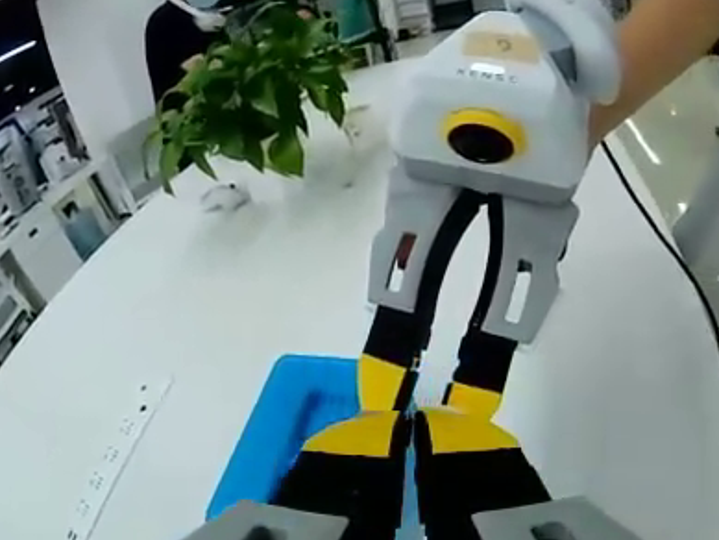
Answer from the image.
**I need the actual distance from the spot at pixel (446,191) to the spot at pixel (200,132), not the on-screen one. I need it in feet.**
1.8 ft

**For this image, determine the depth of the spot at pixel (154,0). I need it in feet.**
8.1 ft

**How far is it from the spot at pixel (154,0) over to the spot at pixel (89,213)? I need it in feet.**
6.3 ft

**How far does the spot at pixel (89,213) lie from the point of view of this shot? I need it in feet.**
9.2 ft

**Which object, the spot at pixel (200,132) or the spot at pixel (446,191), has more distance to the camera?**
the spot at pixel (200,132)

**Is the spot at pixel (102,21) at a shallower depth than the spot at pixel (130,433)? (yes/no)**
no

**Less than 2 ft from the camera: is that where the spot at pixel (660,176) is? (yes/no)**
no

